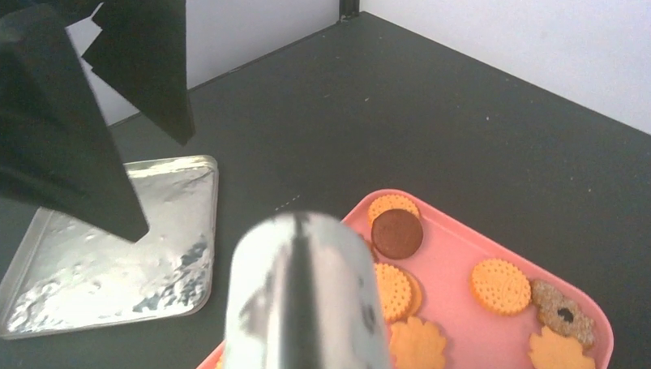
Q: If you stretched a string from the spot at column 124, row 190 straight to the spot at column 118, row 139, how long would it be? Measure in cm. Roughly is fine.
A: 37
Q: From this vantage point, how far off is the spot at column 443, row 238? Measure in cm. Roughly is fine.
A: 33
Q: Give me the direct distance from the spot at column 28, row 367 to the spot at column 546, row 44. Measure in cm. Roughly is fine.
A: 66
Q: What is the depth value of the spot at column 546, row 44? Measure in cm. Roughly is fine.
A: 47
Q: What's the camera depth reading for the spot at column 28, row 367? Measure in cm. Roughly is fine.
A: 26
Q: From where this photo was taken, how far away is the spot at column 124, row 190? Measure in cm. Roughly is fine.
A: 13
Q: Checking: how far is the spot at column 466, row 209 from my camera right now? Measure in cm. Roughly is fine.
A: 35
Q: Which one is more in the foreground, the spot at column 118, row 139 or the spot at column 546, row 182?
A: spot at column 546, row 182
